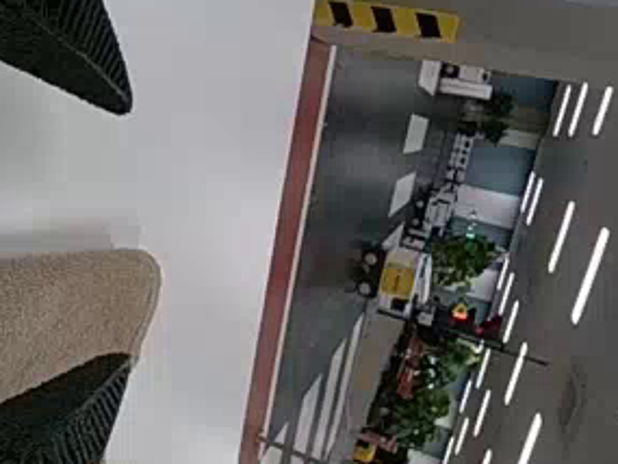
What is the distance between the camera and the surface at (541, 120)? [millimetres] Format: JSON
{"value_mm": 12936}
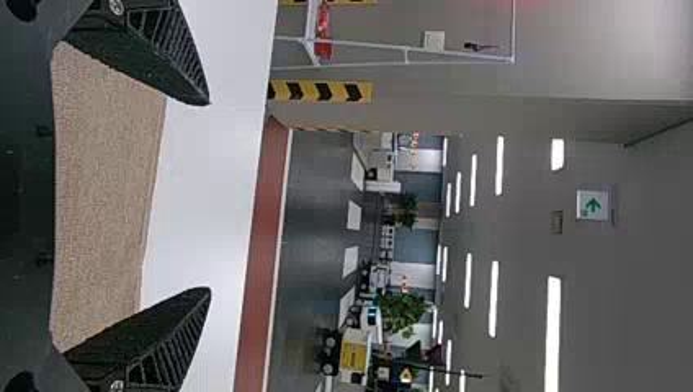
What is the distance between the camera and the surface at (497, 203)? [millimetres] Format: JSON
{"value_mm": 6547}
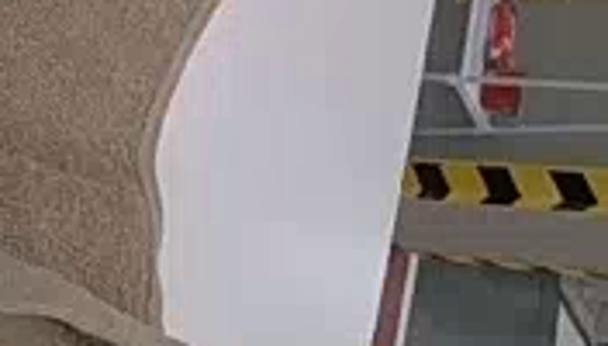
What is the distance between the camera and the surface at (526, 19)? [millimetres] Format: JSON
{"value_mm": 2303}
